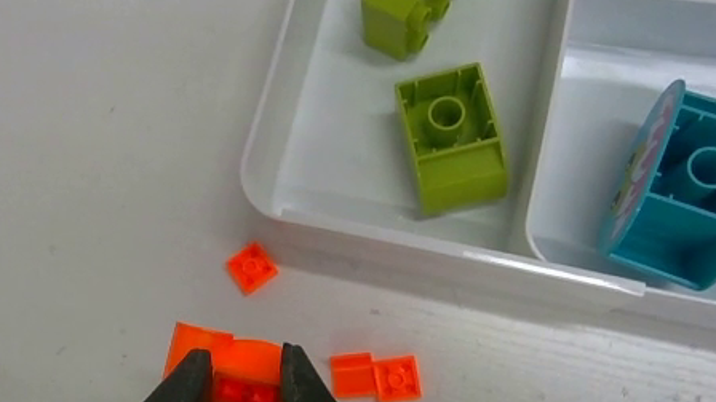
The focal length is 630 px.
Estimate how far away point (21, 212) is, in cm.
28.4
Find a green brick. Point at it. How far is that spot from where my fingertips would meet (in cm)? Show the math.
Where the fingertips would meet: pixel (247, 362), depth ≈ 14.9 cm
Green brick: pixel (453, 133), depth ≈ 22.9 cm
Ahead = object depth − fingertip depth = 22.9 − 14.9 = 8.0 cm
Right of the fingertips ≈ 7.2 cm
Down from the fingertips ≈ -7.3 cm
Total distance = √(ahead² + right² + down²) = √(8.0² + 7.2² + (-7.3)²) = 13.0 cm
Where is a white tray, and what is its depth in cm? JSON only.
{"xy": [325, 171], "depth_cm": 25.7}
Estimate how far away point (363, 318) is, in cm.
24.6
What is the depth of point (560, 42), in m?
0.211
